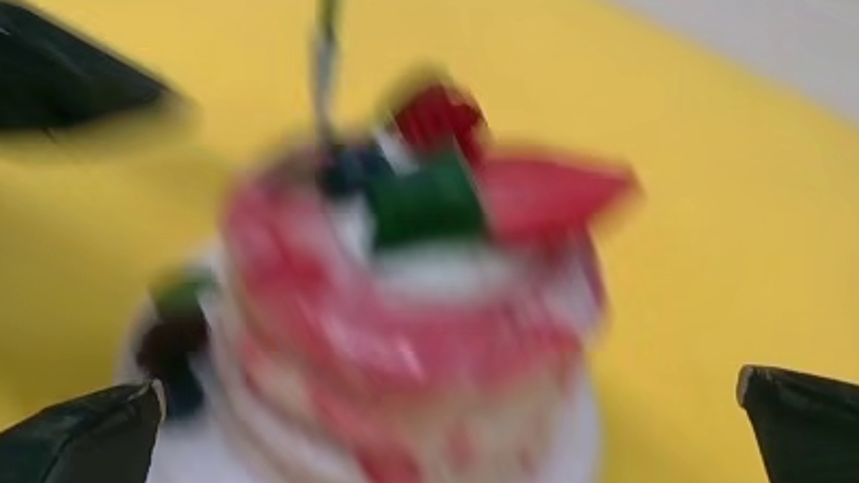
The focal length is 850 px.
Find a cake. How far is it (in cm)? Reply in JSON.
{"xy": [400, 311], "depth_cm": 15.7}
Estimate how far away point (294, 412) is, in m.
0.17
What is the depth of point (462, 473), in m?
0.18
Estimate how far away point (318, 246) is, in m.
0.16
